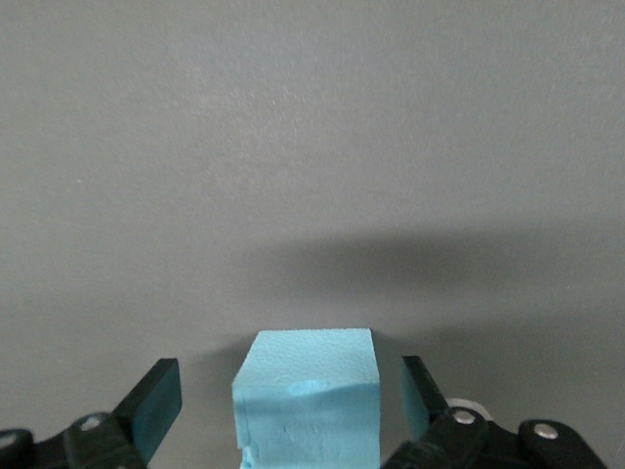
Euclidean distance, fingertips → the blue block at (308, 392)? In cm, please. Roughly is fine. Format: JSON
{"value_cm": 3}

